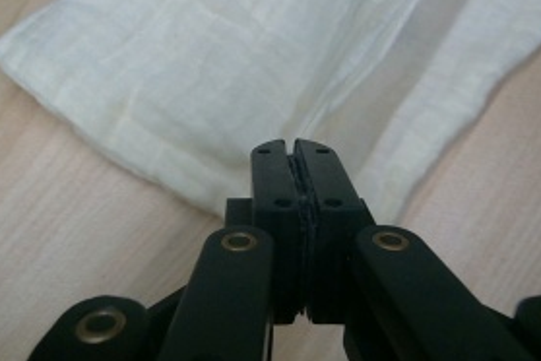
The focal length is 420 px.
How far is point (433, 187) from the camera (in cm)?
14.3
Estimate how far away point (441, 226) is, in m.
0.140
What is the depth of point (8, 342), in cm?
13.1
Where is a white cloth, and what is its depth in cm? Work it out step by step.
Position in the image: (206, 51)
Edge pixels: (22, 85), (493, 85)
Apparent size = 493 - 22 = 471 px
Actual size ≈ 17.2 cm
Depth = focal length · actual size / apparent size = 420 · 17.2 / 471 = 15.3 cm
